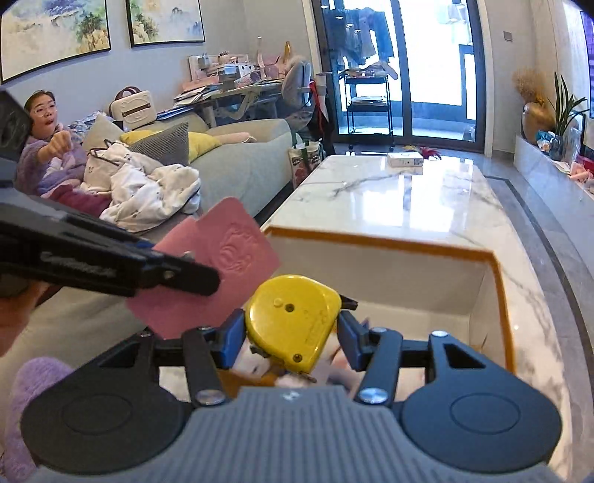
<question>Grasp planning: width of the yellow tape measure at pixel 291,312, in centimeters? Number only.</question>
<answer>4.6</answer>
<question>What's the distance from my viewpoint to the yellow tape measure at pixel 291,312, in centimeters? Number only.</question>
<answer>14.3</answer>
